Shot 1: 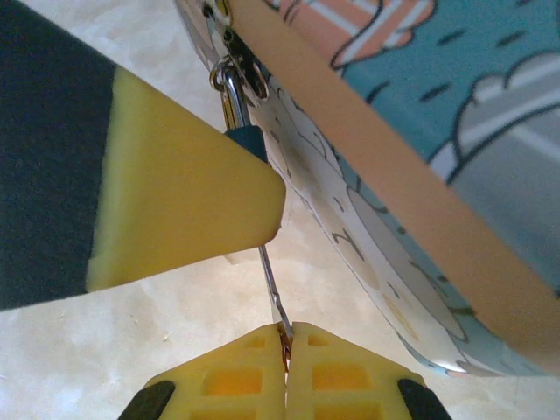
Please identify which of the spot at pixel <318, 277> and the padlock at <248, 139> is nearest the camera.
the padlock at <248, 139>

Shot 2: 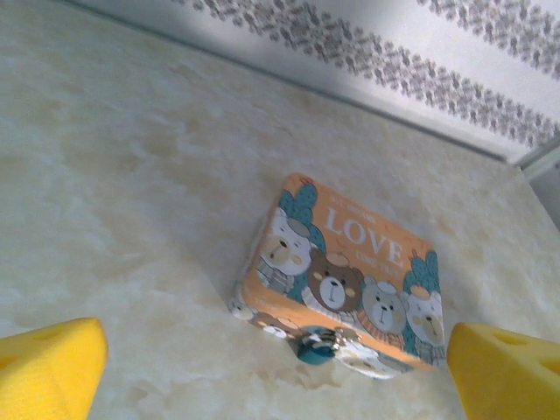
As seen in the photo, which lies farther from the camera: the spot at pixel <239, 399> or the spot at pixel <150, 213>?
the spot at pixel <150, 213>

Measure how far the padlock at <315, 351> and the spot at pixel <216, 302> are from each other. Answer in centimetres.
~9.4 cm

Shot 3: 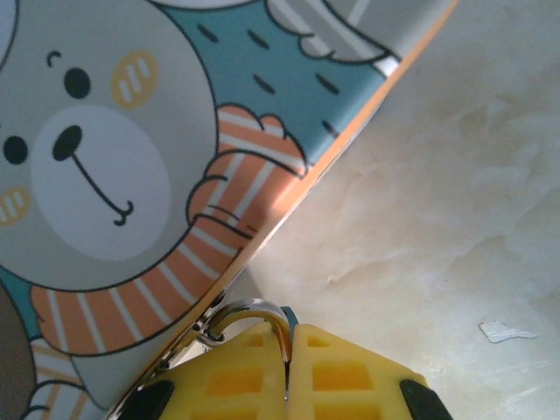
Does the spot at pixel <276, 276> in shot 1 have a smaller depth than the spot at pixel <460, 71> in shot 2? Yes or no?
yes

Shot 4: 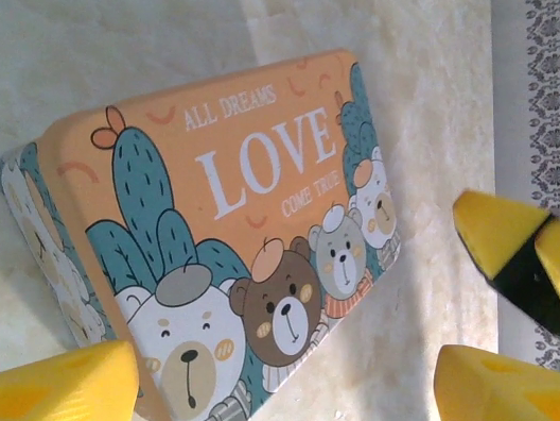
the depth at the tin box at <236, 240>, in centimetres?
~16.4 cm

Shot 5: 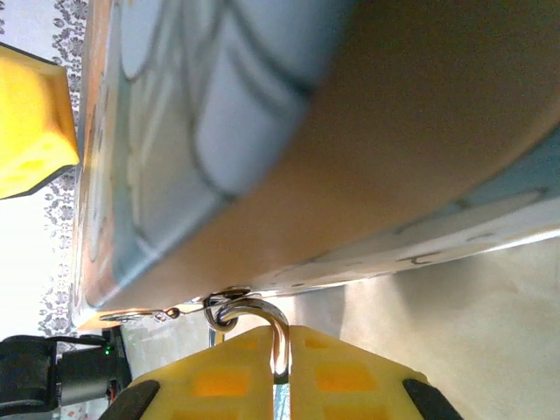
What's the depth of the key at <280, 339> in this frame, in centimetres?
~8.6 cm

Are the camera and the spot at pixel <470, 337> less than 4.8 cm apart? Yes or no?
no

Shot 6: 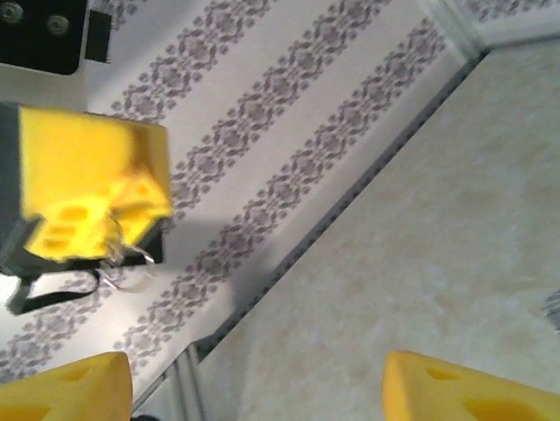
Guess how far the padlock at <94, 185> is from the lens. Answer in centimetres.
~12.5 cm

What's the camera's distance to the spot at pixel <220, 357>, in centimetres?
~68.6 cm

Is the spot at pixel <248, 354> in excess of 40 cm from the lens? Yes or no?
yes

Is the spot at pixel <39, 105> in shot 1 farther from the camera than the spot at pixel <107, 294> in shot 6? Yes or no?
no

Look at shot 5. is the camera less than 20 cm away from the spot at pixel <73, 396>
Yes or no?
no

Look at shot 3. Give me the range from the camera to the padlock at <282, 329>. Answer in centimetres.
~8.6 cm

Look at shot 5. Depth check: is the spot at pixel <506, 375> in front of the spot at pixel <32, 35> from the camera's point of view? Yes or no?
yes

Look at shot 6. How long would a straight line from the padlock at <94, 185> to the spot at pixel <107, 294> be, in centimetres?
~65.3 cm

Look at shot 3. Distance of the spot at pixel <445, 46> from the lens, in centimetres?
~10.6 cm

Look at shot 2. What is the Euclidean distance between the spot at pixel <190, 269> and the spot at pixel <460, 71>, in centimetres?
~58.7 cm

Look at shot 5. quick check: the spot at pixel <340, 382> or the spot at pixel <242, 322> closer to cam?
the spot at pixel <340, 382>

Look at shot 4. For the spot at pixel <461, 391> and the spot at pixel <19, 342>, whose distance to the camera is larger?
the spot at pixel <19, 342>

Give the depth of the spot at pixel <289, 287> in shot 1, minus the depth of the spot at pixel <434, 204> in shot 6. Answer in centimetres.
-45.6 cm

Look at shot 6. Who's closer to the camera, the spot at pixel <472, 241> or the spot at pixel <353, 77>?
the spot at pixel <472, 241>

